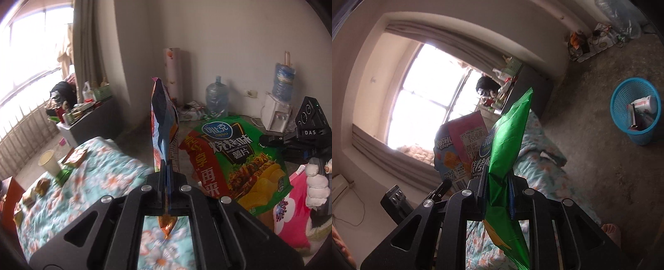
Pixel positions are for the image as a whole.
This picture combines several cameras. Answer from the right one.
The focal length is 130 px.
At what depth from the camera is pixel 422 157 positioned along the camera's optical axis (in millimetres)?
2039

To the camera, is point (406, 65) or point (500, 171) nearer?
point (500, 171)

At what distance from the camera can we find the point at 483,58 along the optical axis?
4.202ft

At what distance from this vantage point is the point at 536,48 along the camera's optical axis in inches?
38.66

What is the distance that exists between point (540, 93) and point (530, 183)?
115.4 centimetres

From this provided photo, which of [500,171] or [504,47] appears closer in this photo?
[500,171]

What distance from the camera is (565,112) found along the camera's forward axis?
0.938 m

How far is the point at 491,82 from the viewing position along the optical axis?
1.605 m

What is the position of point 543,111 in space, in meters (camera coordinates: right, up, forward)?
(0.483, 0.259, 1.262)

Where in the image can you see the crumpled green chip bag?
[508,135]

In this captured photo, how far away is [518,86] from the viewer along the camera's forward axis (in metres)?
1.152

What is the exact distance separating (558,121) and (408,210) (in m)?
1.104

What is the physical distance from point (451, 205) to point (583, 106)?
97.9 centimetres

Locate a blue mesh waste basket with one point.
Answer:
(639, 139)

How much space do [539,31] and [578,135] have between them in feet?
3.557

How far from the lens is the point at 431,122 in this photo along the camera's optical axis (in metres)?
2.520

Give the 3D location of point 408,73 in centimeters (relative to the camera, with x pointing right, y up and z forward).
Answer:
(-199.4, 144.2, 213.2)

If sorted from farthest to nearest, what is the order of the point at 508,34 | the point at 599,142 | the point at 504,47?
the point at 504,47
the point at 508,34
the point at 599,142

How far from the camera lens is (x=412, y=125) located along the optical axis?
8.016 feet
